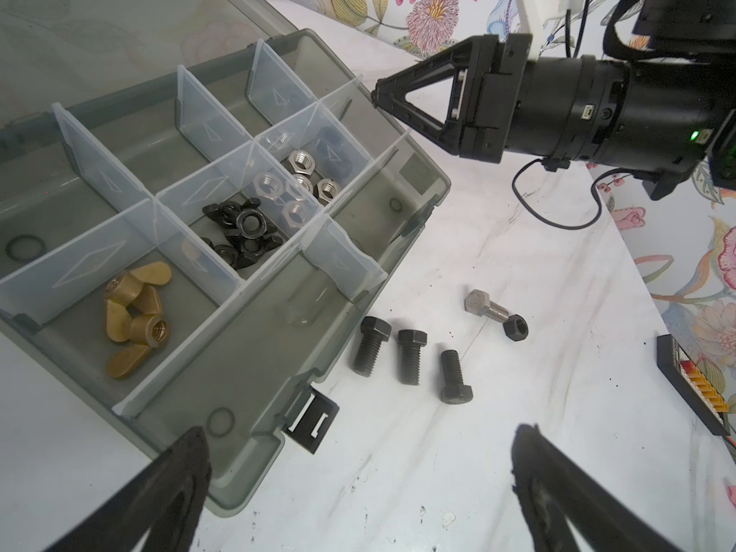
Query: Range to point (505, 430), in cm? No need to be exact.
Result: 30
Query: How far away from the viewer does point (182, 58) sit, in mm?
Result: 258
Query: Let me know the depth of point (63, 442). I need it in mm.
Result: 153
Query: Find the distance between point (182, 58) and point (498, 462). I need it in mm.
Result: 430
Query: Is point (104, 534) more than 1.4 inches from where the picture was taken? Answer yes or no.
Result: Yes
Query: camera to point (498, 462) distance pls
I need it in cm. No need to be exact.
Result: 28
